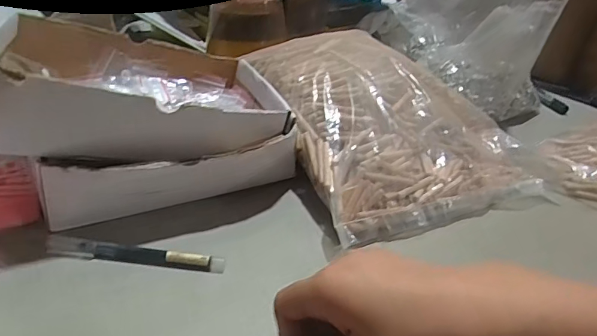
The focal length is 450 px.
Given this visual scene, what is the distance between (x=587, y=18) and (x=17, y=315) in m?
0.951

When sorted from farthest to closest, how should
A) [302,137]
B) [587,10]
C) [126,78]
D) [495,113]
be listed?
[587,10]
[495,113]
[126,78]
[302,137]

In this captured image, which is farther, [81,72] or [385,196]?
[81,72]

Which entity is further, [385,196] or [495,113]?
[495,113]

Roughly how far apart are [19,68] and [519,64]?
576mm

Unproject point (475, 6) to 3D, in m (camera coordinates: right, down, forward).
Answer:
(0.273, -0.249, 0.700)

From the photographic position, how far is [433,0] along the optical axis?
0.741 metres

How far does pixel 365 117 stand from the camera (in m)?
0.447

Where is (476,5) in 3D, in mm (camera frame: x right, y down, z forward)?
(275, -250, 697)

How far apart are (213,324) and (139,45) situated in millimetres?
323

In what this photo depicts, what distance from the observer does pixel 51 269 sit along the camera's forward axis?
0.342 m

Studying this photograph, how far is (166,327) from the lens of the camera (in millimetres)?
308

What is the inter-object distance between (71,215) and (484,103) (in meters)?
0.541

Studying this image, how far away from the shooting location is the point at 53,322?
300mm

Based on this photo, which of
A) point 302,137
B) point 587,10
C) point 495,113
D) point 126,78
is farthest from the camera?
point 587,10

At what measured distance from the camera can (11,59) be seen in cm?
42.6

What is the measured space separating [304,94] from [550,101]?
474 mm

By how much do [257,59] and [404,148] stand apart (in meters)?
0.219

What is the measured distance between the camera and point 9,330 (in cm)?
29.2

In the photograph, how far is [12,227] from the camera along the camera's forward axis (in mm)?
364

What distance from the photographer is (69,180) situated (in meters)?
0.350

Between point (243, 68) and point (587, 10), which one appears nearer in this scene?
point (243, 68)

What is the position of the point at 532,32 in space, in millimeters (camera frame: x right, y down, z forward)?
(283, -164, 548)
